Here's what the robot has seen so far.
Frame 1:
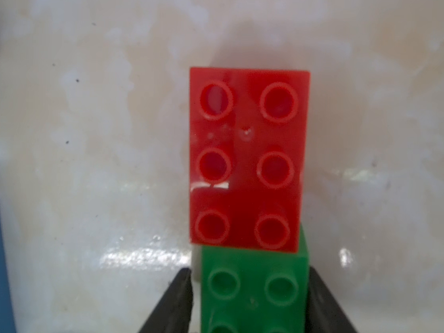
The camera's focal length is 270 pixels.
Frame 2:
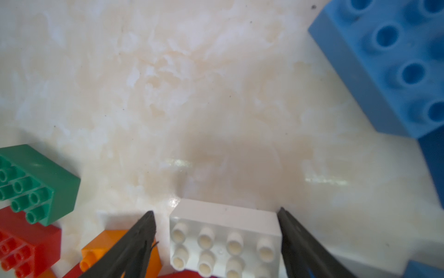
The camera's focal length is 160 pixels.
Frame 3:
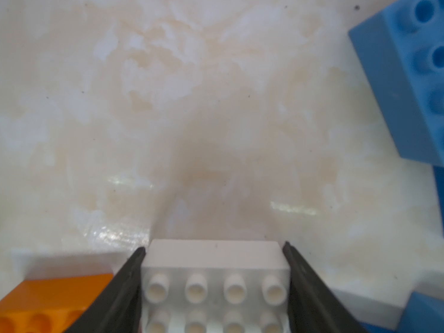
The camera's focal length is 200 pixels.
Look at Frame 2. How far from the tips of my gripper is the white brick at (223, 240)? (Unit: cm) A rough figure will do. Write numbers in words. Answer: one centimetre
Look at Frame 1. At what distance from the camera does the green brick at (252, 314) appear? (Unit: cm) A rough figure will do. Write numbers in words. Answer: eight centimetres
